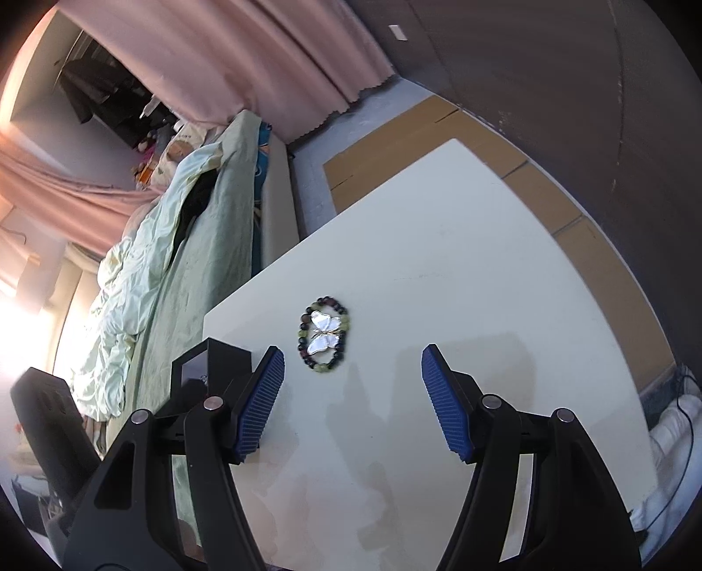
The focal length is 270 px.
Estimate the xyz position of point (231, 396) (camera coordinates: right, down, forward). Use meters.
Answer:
(-0.043, 0.040, 0.082)

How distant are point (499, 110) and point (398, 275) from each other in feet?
2.64

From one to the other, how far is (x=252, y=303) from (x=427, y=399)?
9.95 inches

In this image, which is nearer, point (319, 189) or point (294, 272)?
point (294, 272)

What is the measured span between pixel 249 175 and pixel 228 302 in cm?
64.5

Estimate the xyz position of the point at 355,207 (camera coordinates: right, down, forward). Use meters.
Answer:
(0.004, -0.084, 0.297)

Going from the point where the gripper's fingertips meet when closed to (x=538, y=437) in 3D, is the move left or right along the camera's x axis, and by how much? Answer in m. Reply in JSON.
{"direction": "right", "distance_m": 0.057}

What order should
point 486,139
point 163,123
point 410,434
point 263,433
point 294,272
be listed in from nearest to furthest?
point 410,434 → point 263,433 → point 294,272 → point 486,139 → point 163,123

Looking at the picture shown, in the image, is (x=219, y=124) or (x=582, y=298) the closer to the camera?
(x=582, y=298)

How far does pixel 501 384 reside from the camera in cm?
14.7

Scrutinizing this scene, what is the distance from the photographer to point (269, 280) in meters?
0.34

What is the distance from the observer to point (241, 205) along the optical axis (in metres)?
0.71

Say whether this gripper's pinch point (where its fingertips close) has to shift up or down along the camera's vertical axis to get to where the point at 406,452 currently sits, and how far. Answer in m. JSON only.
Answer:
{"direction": "down", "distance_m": 0.085}

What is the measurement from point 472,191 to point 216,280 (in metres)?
0.47

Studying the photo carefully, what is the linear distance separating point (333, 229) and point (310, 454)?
23.4cm

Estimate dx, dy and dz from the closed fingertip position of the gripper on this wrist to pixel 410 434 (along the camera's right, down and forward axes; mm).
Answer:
(40, 72, 38)

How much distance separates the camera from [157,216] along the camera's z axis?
99.7 cm

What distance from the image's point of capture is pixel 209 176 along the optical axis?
2.371ft

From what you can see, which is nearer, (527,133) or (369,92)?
(527,133)

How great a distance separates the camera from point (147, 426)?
5.7 centimetres

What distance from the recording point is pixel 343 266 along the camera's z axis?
0.27m

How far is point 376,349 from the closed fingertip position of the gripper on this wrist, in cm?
8.7

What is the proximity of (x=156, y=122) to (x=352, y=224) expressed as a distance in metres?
2.79

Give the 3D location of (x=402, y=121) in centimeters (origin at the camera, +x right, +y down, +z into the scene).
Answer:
(23.8, -74.8, 108.5)

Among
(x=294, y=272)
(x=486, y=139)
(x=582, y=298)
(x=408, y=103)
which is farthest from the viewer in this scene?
(x=408, y=103)

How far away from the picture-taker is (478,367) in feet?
0.53

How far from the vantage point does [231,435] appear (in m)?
0.07
